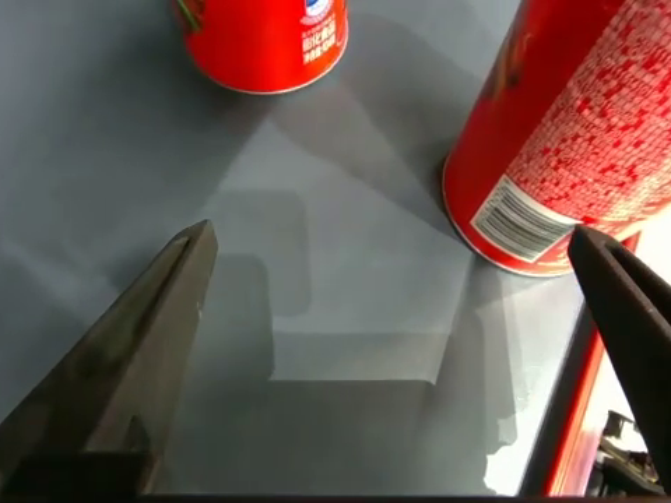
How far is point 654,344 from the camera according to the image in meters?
0.09

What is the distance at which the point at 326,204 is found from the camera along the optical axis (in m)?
0.17

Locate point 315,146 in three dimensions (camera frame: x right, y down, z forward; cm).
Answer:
(-0.8, -4.0, 17.9)

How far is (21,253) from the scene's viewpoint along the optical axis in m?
0.16

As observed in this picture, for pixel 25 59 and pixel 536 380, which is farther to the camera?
pixel 25 59

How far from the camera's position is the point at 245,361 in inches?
5.91

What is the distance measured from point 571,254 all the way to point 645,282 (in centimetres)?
2.6

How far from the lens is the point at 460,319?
15.4 centimetres

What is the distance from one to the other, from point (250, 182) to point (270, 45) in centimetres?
4.9

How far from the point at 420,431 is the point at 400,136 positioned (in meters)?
0.11

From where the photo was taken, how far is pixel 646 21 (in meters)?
0.08

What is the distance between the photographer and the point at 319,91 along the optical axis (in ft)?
0.61

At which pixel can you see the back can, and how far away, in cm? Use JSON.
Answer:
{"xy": [264, 41], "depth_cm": 16.2}

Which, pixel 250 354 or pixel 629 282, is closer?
pixel 629 282

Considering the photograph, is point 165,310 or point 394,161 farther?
point 394,161

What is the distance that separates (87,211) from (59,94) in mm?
54

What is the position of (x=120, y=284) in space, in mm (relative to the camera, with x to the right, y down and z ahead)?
(-73, 11, 159)

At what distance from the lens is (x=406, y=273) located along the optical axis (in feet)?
0.53
